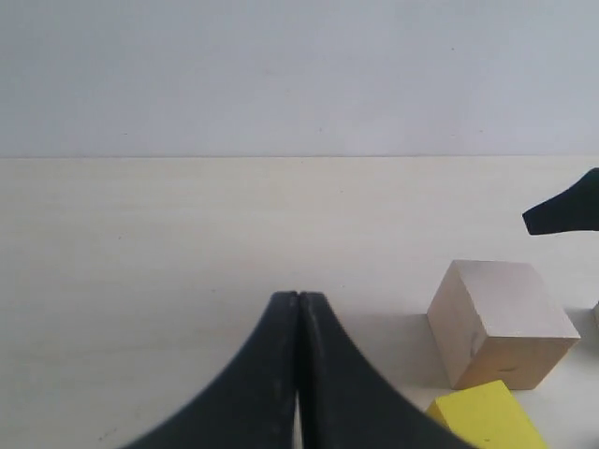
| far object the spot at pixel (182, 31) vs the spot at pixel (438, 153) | The spot at pixel (438, 153) |
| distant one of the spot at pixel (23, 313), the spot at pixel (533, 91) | The spot at pixel (533, 91) |
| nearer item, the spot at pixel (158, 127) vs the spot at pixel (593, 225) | The spot at pixel (593, 225) |
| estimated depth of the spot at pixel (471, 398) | 33.1 centimetres |
